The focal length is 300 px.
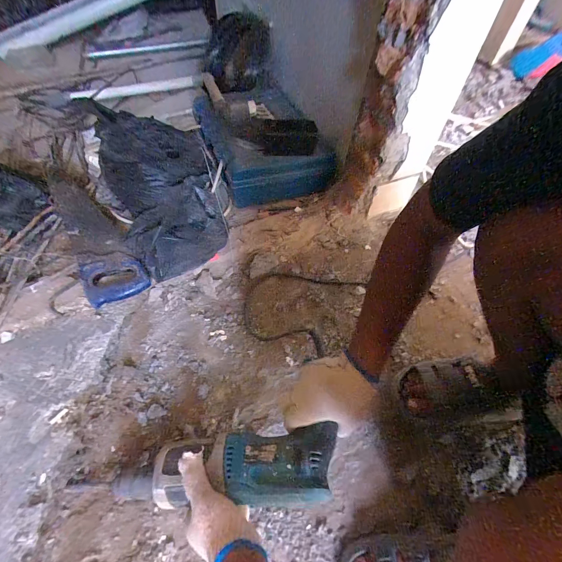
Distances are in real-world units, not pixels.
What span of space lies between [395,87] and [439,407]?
585 mm

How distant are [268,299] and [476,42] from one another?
63.2cm

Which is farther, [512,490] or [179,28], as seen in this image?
[179,28]

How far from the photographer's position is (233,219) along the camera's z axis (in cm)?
84.3

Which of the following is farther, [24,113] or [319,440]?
[24,113]

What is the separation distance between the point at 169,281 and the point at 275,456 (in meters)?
0.452

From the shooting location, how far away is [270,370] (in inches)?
23.99

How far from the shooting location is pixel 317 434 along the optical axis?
16.68 inches

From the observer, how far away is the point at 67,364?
1.883 feet

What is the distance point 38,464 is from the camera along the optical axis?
482 mm

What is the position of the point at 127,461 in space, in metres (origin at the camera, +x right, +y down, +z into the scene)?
(-0.263, 0.311, 0.507)

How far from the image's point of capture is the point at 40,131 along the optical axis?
108.7 centimetres

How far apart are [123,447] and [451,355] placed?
65.8 centimetres

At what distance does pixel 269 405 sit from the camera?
0.569 m

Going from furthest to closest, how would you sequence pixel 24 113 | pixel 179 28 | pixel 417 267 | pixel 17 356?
pixel 179 28 > pixel 24 113 > pixel 17 356 > pixel 417 267

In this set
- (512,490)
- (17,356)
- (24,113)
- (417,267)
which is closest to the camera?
(417,267)

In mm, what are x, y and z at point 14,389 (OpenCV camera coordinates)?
(-494, 201, 545)

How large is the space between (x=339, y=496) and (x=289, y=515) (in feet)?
0.287

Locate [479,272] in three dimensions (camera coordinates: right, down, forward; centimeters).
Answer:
(24.0, -1.0, 36.2)

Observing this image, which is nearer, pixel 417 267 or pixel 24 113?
pixel 417 267

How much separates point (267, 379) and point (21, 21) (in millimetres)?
2073

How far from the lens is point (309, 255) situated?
769 millimetres

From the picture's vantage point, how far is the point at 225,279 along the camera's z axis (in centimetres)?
72.2
